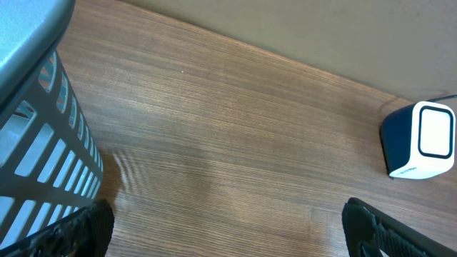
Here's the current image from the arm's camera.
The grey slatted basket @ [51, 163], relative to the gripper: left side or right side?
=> left
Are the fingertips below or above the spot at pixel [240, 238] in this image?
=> above
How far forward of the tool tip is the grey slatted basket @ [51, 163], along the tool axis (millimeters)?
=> 48
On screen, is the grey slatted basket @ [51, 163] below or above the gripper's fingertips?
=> above
